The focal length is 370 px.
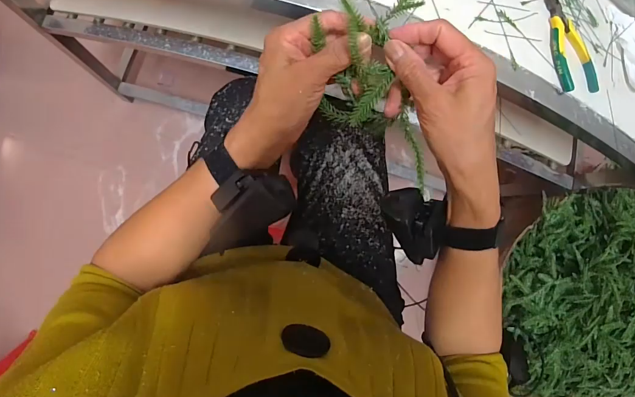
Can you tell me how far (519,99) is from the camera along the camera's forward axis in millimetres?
346

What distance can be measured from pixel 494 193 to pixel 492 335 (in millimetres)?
157

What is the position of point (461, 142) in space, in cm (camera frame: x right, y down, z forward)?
(9.2, -3.5, 22.5)

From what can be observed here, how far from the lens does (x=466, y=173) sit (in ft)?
0.757

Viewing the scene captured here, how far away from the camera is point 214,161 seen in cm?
27.1

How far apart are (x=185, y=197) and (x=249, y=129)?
0.268 feet

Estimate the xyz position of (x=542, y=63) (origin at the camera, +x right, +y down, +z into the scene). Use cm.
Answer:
(25.9, -14.7, 34.6)

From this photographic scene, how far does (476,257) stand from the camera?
27.3 centimetres

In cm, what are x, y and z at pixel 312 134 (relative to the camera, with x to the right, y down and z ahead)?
(-0.6, -8.7, 50.1)

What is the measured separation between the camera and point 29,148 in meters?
0.906

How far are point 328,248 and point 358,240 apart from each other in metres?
0.040

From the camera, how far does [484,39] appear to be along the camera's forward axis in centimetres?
33.3

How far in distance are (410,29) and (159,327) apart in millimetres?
263

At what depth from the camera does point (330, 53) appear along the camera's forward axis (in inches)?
9.85

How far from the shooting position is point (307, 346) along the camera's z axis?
0.258m

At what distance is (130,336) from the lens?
20.0cm

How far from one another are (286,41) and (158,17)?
1.200 feet
